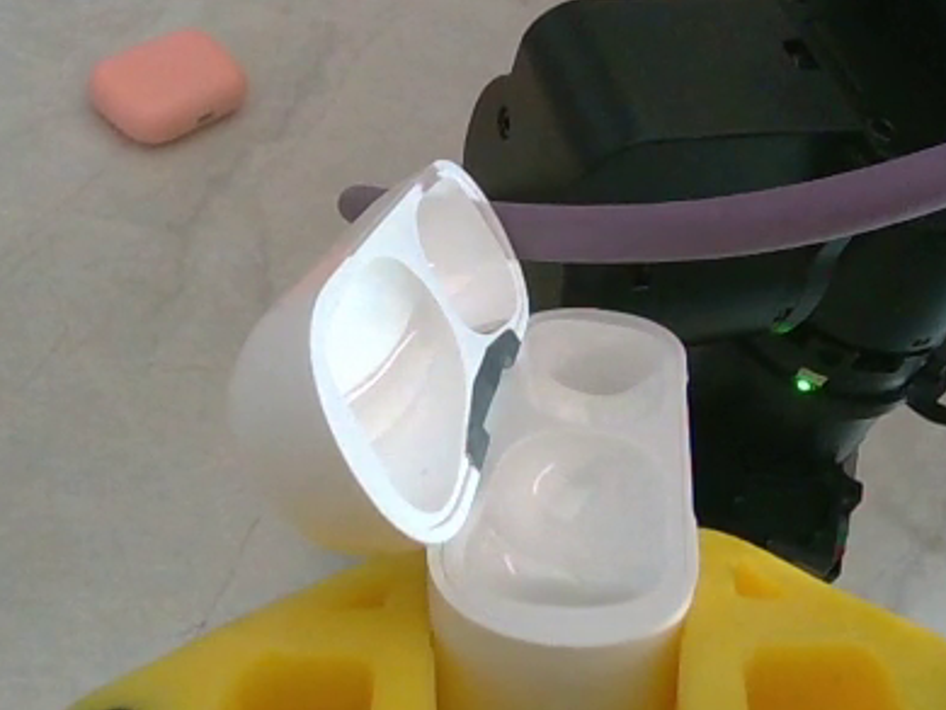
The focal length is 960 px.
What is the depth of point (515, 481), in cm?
8.2
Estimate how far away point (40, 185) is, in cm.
36.0
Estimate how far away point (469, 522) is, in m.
0.08
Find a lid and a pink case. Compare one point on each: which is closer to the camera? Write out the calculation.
Lid: pixel (379, 386), depth ≈ 7.9 cm
Pink case: pixel (168, 83), depth ≈ 38.7 cm
Compare the depths: 7.9 < 38.7
Closer: lid
